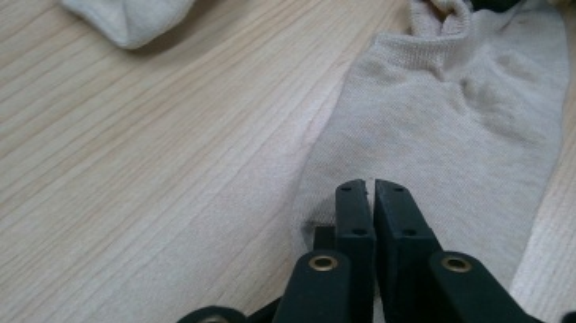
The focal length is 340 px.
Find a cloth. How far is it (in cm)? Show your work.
Location: (443, 125)
Endpoints: (334, 111), (559, 149)
Apparent size = √((559 - 334)² + (149 - 111)²) = 228 px
Physical size ≈ 9.3 cm
Distance = focal length · physical size / apparent size = 340 · 9.3 / 228 = 13.9 cm
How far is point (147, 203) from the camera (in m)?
0.116
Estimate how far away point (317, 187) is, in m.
0.105
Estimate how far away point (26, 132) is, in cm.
12.2
